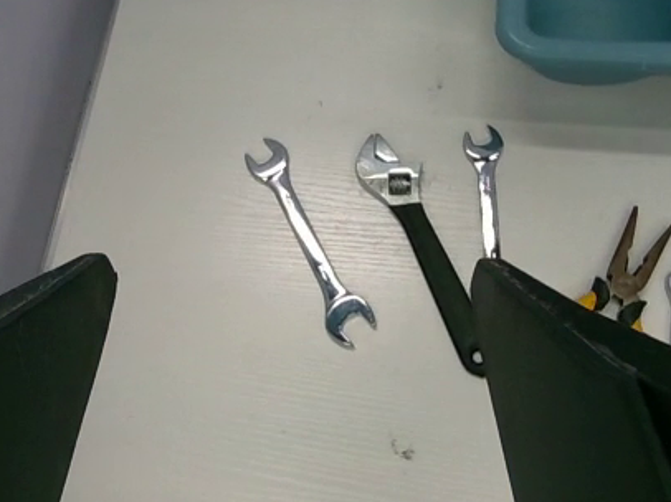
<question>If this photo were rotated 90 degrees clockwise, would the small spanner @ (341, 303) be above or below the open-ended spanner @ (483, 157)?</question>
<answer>Above.</answer>
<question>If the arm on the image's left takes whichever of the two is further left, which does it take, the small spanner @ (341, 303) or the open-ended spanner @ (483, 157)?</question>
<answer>The small spanner.</answer>
